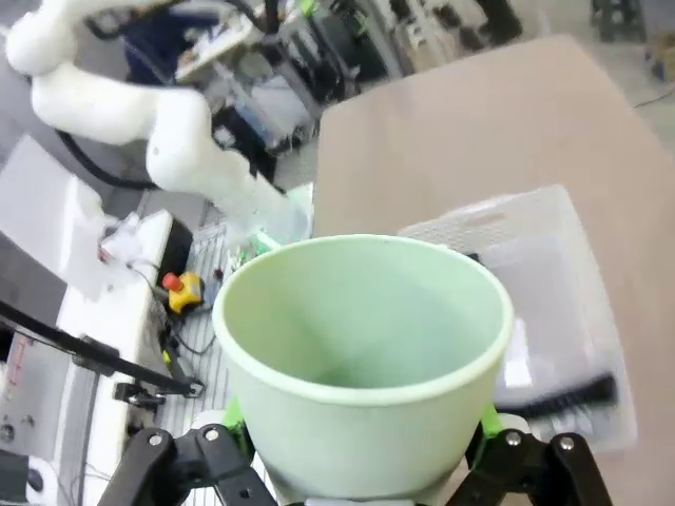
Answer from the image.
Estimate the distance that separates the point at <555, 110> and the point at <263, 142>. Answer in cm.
The distance separating the point at <555, 110> and the point at <263, 142> is roughly 207.4 cm.
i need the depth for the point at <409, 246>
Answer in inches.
The z-distance from the camera to the point at <409, 246> is 4.9 in.
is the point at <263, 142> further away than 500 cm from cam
no
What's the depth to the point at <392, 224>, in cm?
The point at <392, 224> has a depth from the camera of 57.5 cm.
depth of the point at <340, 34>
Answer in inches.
The point at <340, 34> appears at a camera distance of 79.0 in.
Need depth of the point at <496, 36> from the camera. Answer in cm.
The point at <496, 36> lies at roughly 199.1 cm from the camera.
